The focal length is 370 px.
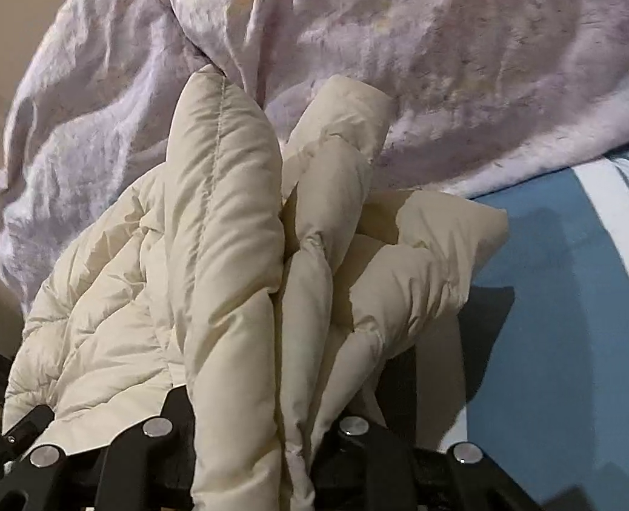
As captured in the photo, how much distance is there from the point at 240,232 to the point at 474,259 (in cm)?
8.6

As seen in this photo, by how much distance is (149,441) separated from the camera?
6.9 cm

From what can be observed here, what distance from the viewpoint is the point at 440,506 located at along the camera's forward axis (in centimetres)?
6.7

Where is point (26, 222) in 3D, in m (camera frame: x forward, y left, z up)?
(0.391, 0.379, 0.046)

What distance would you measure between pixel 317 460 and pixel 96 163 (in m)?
0.351

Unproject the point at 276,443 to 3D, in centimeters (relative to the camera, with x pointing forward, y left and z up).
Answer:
(7.2, 0.7, -4.0)

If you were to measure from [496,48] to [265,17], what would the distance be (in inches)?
5.69

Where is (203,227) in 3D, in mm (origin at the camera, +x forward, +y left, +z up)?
(80, 24, 6)

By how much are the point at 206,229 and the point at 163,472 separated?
5.5 cm

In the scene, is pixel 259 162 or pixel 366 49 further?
pixel 366 49

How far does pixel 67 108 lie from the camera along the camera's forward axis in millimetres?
299

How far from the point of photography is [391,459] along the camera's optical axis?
0.071 metres

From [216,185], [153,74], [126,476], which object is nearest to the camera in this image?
[126,476]

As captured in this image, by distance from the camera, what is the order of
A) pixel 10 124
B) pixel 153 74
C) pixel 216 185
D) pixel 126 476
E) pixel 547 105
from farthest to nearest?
pixel 10 124 → pixel 153 74 → pixel 547 105 → pixel 216 185 → pixel 126 476

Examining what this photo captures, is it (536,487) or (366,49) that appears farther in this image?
(366,49)

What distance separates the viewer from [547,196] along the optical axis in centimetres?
20.1

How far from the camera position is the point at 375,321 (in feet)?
0.327

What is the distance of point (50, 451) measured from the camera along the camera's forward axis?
6.0cm

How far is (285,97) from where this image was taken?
26.4 centimetres

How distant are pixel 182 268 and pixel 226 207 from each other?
17 millimetres

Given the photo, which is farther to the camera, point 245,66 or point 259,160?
point 245,66

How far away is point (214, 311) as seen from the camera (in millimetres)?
74

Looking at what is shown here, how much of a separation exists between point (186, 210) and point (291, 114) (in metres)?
0.211
